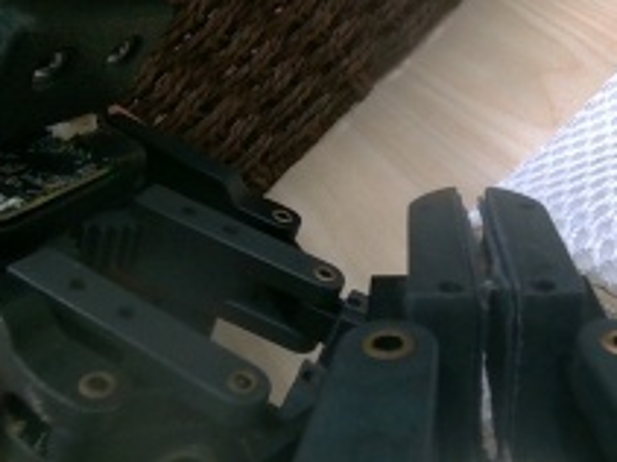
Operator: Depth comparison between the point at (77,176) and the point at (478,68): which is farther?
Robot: point at (478,68)
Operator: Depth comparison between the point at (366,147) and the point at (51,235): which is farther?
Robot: point at (366,147)
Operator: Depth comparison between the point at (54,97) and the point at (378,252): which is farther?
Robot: point at (378,252)
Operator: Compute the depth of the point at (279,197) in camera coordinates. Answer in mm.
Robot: 268
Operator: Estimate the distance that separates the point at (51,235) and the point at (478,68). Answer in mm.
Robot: 166
